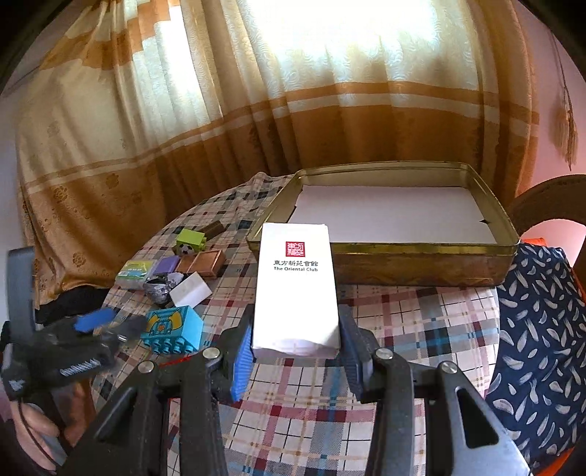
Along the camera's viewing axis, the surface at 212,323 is 9 in out.
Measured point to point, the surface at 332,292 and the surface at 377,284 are 5 in apart.
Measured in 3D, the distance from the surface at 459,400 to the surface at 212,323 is 9 in.
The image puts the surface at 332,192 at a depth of 14 in.
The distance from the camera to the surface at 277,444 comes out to 5 in.
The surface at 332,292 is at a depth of 4 in.
